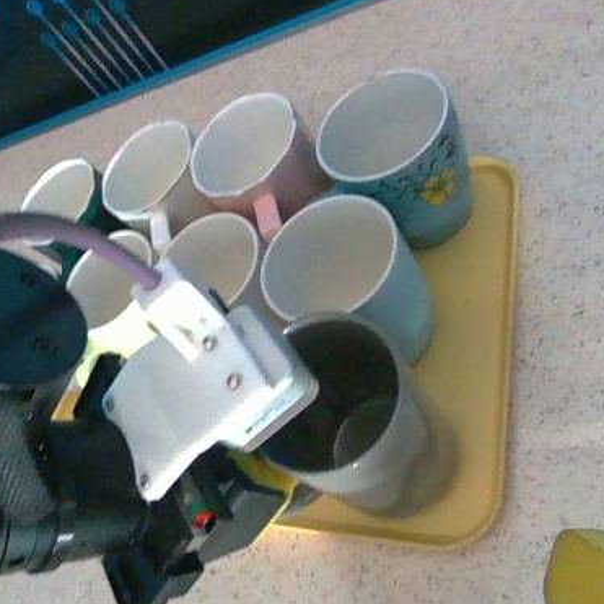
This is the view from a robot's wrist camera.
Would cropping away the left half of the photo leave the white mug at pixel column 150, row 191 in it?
no
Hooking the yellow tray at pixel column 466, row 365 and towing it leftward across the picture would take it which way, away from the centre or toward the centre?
toward the centre
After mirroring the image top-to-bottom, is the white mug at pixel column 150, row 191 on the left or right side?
left
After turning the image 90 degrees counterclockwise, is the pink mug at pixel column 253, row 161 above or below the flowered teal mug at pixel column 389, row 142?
below
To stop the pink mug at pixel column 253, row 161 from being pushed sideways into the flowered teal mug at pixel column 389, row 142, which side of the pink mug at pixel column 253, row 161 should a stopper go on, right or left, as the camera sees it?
right
